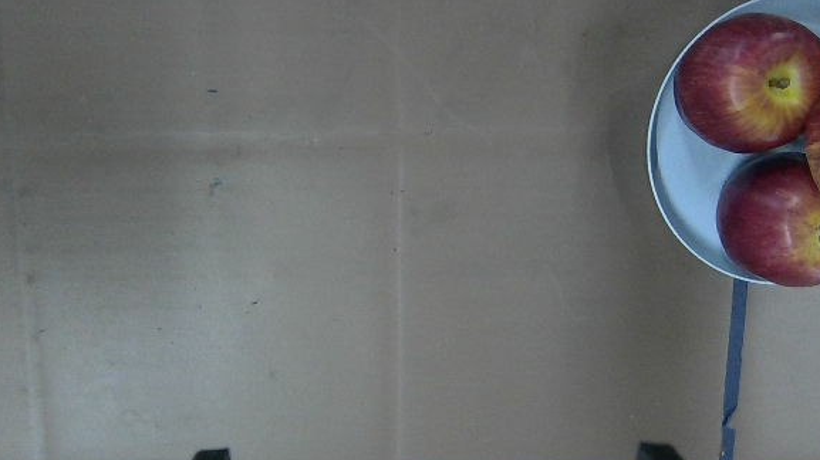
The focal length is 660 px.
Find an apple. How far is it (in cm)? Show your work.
Pixel: (752, 75)
Opposite edges: (694, 43), (804, 116)
Span in the image = √((804 - 694)² + (116 - 43)²) = 132 px
Physical span ≈ 7.0 cm
Distance = focal length × physical span / span in the image = 660 × 7.0 / 132 = 35.0 cm
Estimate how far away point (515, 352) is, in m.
0.451
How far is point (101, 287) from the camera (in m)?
0.442
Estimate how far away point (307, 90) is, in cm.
42.5
